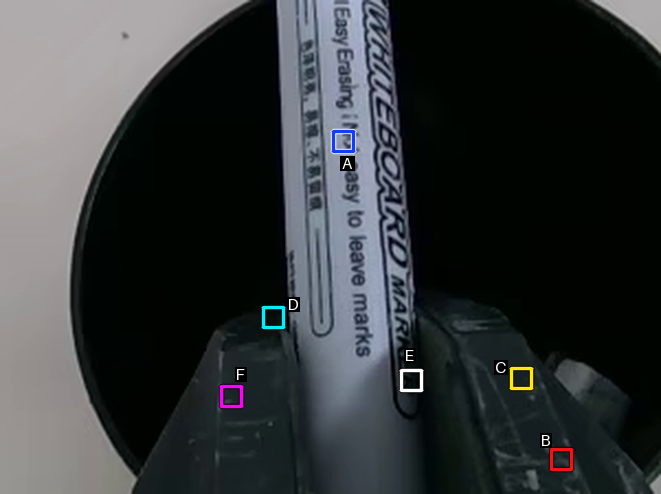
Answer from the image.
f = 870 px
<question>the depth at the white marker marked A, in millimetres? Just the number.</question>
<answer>98</answer>
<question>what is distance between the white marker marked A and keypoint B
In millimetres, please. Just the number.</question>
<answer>44</answer>
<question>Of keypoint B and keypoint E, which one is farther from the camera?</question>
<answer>keypoint E</answer>
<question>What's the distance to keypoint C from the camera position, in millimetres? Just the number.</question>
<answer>78</answer>
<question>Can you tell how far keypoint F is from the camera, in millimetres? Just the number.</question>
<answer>76</answer>
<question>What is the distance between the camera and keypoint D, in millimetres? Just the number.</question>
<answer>94</answer>
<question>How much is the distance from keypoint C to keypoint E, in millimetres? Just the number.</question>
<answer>15</answer>
